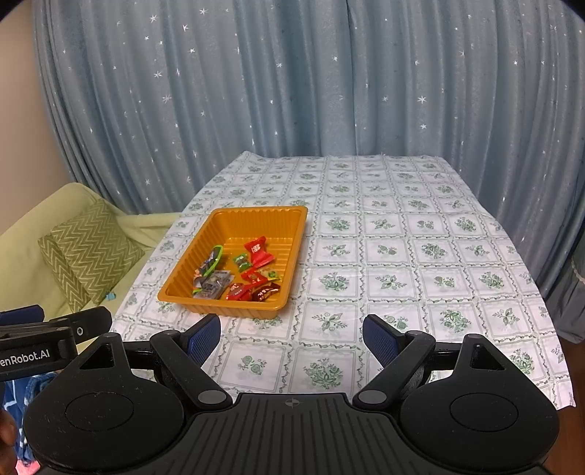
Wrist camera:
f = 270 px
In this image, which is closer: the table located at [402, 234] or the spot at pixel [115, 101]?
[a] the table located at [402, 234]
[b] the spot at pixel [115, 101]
a

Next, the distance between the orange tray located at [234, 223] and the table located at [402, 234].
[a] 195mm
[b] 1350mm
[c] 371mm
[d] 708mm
c

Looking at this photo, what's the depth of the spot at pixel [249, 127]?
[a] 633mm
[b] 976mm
b

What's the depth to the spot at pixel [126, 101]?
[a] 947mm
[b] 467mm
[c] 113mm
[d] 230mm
a

